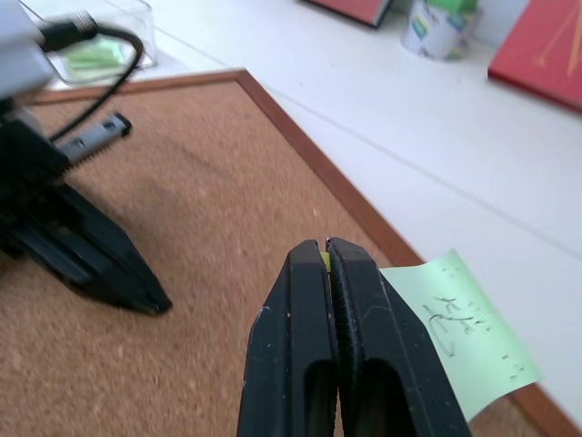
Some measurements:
the spot at [110, 374] distance to camera:
6.0 inches
the spot at [561, 328] rearward offset from the spot at [405, 322]:
5.4 inches
distance camera to the spot at [393, 114]:
14.0 inches
the spot at [506, 47] z distance from camera:
17.2 inches
the spot at [112, 205] depth value:
8.6 inches
the spot at [574, 359] depth (from camera):
7.4 inches
